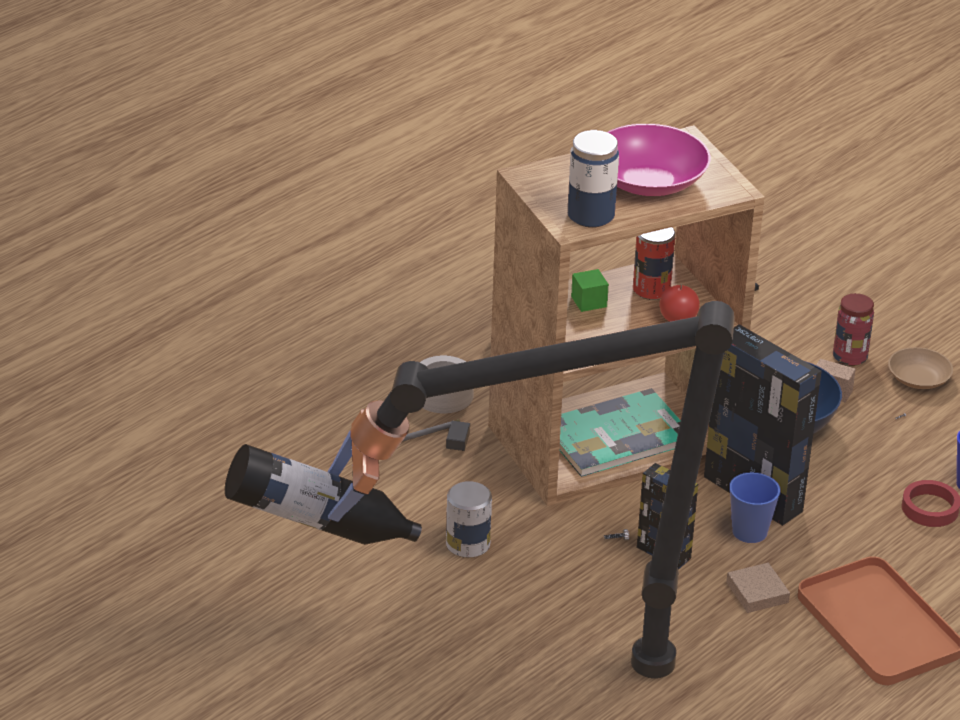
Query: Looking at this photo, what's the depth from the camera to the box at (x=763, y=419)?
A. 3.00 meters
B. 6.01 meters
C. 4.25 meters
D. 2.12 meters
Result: C.
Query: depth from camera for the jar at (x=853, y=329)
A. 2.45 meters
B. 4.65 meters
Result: B.
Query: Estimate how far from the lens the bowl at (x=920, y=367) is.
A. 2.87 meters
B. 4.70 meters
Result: B.
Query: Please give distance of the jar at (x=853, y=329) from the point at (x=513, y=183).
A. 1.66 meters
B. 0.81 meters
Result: B.
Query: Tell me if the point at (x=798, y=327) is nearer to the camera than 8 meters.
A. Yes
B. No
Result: A.
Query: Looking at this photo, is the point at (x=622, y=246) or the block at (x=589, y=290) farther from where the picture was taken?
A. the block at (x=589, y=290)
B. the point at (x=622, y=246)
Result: B.
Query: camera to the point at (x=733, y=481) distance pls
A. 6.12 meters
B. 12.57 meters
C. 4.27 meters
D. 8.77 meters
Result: C.
